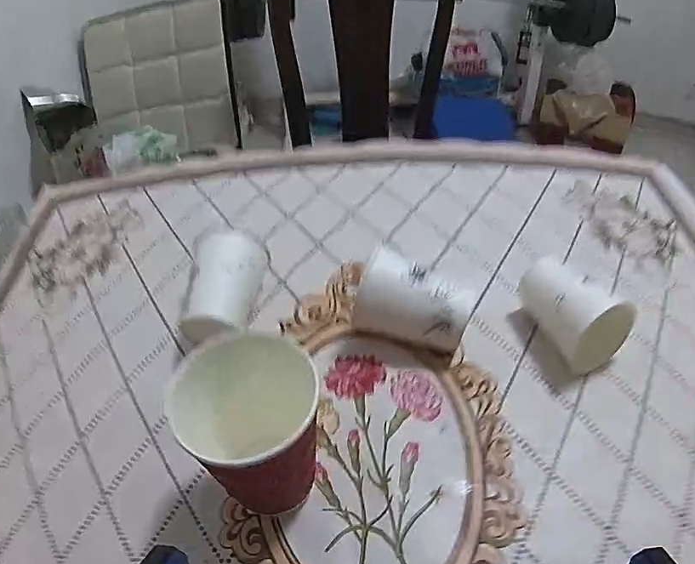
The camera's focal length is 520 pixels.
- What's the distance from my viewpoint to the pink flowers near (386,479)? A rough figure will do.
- 35 cm
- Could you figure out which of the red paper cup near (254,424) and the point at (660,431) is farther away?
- The point at (660,431)
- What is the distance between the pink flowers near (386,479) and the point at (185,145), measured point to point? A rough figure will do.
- 127 cm
